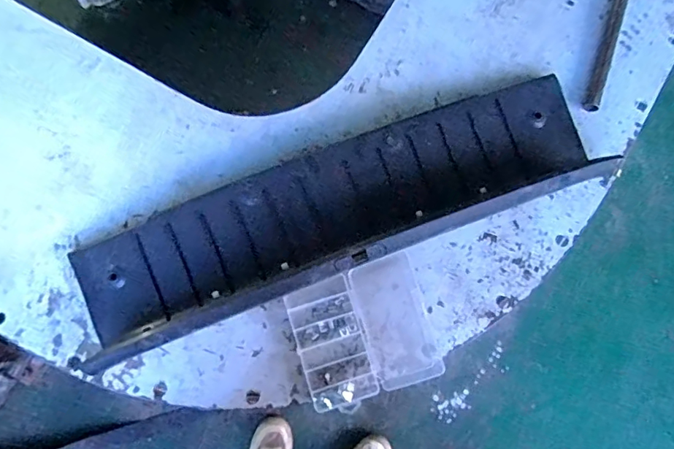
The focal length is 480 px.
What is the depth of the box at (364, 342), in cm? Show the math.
Edge pixels: (299, 362), (426, 314)
Actual size ~ 21.5 cm
Apparent size = sqrt((426 - 299)**2 + (362 - 314)**2) = 136 px
Depth = focal length * actual size / apparent size = 480 * 21.5 / 136 = 75.9 cm
